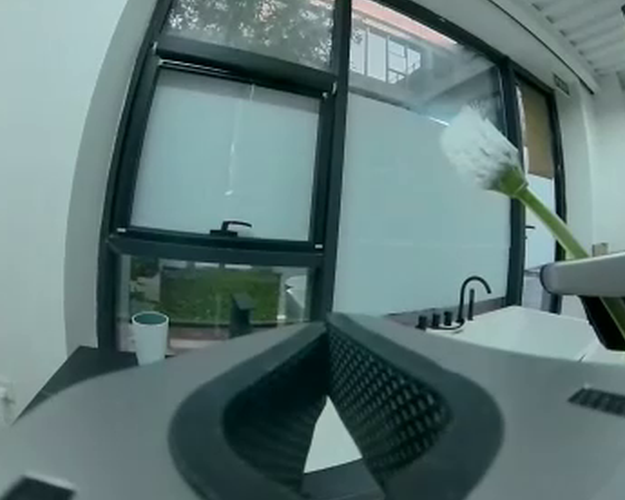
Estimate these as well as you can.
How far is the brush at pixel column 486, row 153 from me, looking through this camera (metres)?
0.194
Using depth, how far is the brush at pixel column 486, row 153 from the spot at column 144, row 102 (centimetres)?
136.4
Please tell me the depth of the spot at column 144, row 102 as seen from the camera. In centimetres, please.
101.8
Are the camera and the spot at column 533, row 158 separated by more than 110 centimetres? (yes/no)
Yes.
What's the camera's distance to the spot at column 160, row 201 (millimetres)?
1165
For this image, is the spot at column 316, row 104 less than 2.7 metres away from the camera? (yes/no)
Yes.
